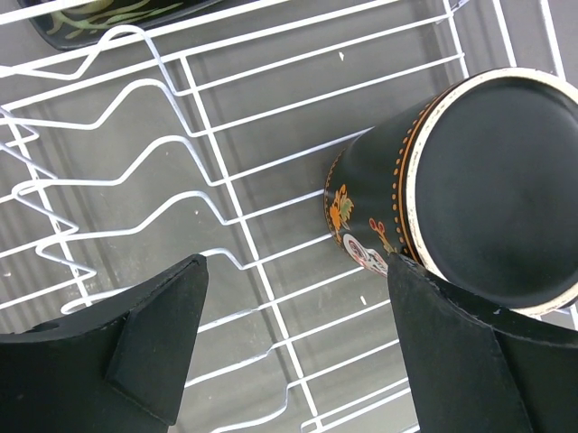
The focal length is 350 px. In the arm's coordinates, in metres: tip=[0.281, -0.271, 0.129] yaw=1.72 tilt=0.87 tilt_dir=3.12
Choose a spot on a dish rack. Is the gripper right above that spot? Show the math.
Dish rack: pixel (208, 164)
Spot straight below the gripper: (269, 240)
Gap right in the image ~ -0.043 m
Gap up in the image ~ 0.055 m
Image right, in the arm's axes = (cos(yaw), sin(yaw)) = (cos(1.72), sin(1.72)) = (-0.149, 0.989)
Image up, in the arm's axes = (-sin(yaw), cos(yaw)) = (-0.989, -0.149)
Move = gap right * image right + gap up * image up = -0.043 * (-0.149, 0.989) + 0.055 * (-0.989, -0.149) = (-0.048, -0.051) m
Target = tip + move = (0.281, -0.271) + (-0.048, -0.051) = (0.233, -0.322) m
Length of the move = sqrt((-0.048)**2 + (-0.051)**2) = 0.070 m
Lined up (within 0.02 m)? 0.070 >= 0.02, so no
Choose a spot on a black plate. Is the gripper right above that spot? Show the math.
Black plate: pixel (75, 27)
Spot straight below the gripper: (269, 240)
Gap right in the image ~ -0.119 m
Gap up in the image ~ 0.133 m
Image right, in the arm's axes = (cos(yaw), sin(yaw)) = (cos(1.72), sin(1.72)) = (-0.149, 0.989)
Image up, in the arm's axes = (-sin(yaw), cos(yaw)) = (-0.989, -0.149)
Move = gap right * image right + gap up * image up = -0.119 * (-0.149, 0.989) + 0.133 * (-0.989, -0.149) = (-0.114, -0.138) m
Target = tip + move = (0.281, -0.271) + (-0.114, -0.138) = (0.167, -0.409) m
Length of the move = sqrt((-0.114)**2 + (-0.138)**2) = 0.179 m
Lined up (within 0.02 m)? 0.179 >= 0.02, so no
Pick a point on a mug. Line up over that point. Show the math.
Mug: pixel (461, 185)
Spot straight below the gripper: (269, 240)
Gap right in the image ~ 0.062 m
Gap up in the image ~ 0.031 m
Image right, in the arm's axes = (cos(yaw), sin(yaw)) = (cos(1.72), sin(1.72)) = (-0.149, 0.989)
Image up, in the arm's axes = (-sin(yaw), cos(yaw)) = (-0.989, -0.149)
Move = gap right * image right + gap up * image up = 0.062 * (-0.149, 0.989) + 0.031 * (-0.989, -0.149) = (-0.040, 0.057) m
Target = tip + move = (0.281, -0.271) + (-0.040, 0.057) = (0.241, -0.214) m
Length of the move = sqrt((-0.040)**2 + 0.057**2) = 0.070 m
Lined up to begin with (within 0.02 m)? 0.070 >= 0.02, so no
